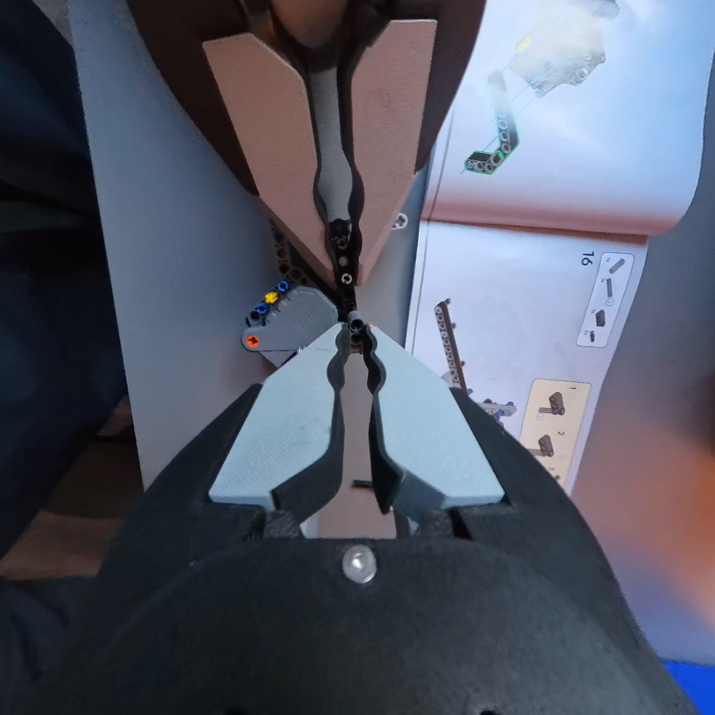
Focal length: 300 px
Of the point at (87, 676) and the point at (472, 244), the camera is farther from the point at (472, 244).
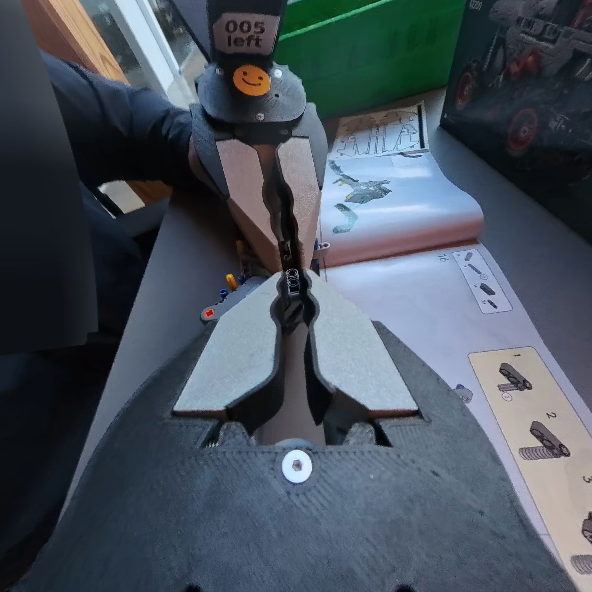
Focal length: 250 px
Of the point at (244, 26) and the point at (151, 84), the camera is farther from the point at (151, 84).
